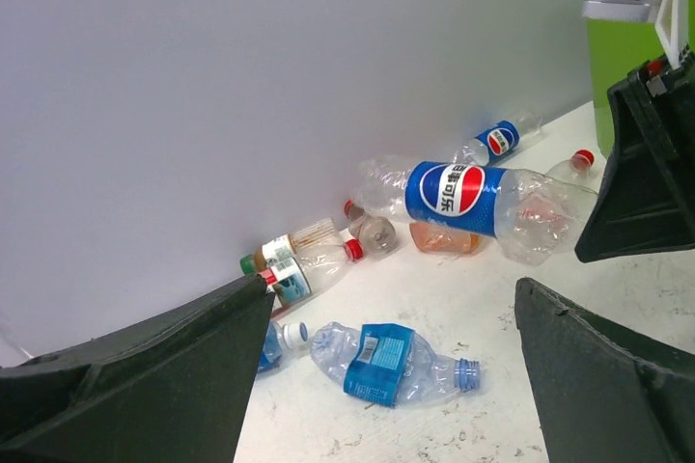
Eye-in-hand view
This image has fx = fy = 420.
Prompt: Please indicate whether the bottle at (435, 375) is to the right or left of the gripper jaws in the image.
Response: Right.

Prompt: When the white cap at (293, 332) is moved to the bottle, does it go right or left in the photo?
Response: Right.

